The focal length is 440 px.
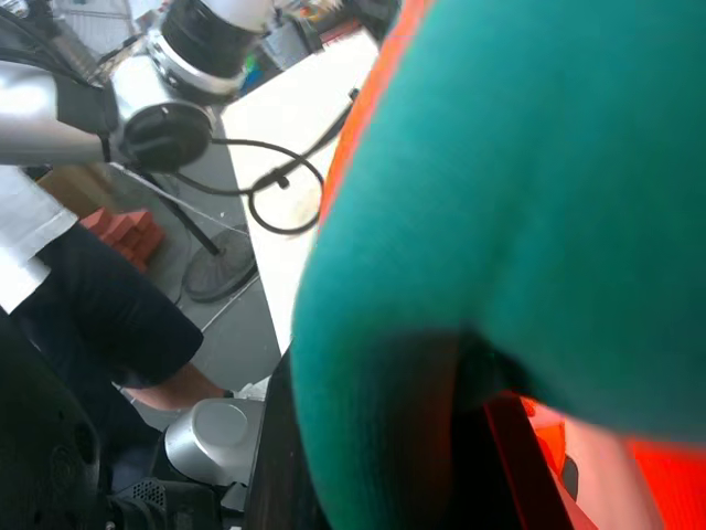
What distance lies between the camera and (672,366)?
0.052m

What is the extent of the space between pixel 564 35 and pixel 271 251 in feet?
1.403

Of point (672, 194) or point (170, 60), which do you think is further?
point (170, 60)

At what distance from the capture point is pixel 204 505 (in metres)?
0.340

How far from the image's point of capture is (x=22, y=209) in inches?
23.91

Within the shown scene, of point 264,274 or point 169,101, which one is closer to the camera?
point 169,101

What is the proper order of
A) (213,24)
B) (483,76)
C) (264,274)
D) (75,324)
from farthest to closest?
1. (75,324)
2. (264,274)
3. (213,24)
4. (483,76)

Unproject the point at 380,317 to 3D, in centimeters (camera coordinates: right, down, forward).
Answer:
(0.4, 0.6, 5.2)

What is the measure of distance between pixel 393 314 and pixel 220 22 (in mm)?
283

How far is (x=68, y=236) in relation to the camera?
0.673 m

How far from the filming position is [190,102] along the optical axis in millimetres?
307

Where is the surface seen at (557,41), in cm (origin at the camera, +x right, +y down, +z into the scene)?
(2.2, -2.3, 4.5)

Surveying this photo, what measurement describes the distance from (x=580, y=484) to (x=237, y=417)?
30.0 centimetres

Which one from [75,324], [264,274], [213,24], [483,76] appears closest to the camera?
[483,76]

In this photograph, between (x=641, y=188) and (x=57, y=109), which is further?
(x=57, y=109)

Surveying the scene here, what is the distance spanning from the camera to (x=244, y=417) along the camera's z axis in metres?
0.419

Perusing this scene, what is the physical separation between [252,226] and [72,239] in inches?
14.47

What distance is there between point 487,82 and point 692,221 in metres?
0.027

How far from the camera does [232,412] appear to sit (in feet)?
1.358

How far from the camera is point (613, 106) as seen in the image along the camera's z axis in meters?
0.046

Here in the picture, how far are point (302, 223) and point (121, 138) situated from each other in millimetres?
207

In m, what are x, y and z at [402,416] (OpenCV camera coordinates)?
(0.007, 0.019, 0.055)

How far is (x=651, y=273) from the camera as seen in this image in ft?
0.162
